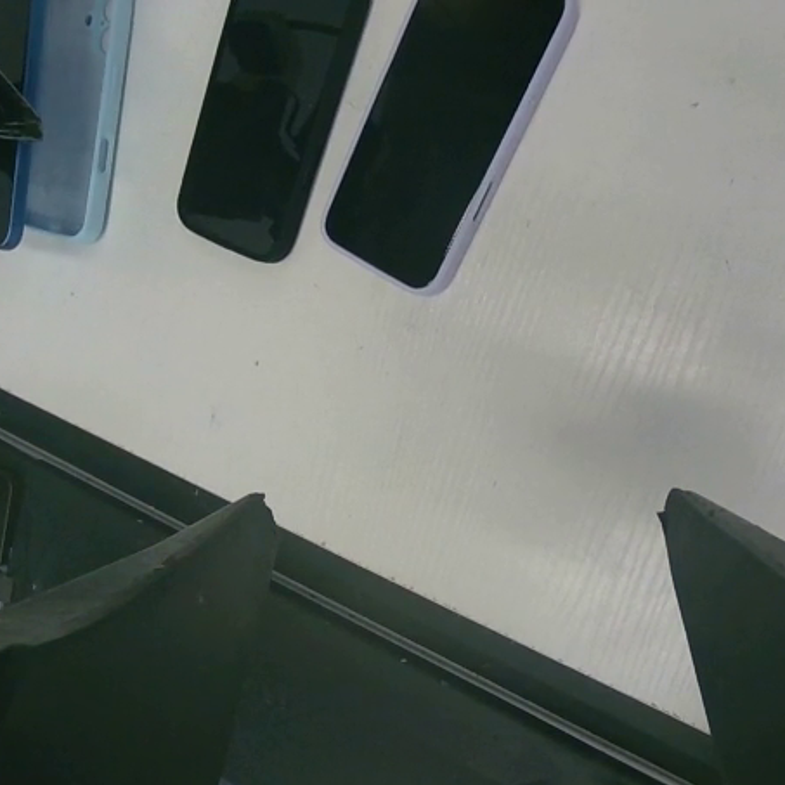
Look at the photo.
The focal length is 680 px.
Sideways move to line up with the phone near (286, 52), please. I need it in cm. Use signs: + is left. 9.4
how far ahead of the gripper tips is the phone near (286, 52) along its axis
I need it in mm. 278
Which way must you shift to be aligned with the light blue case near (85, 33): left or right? left
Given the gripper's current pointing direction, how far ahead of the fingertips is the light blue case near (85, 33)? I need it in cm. 34.4
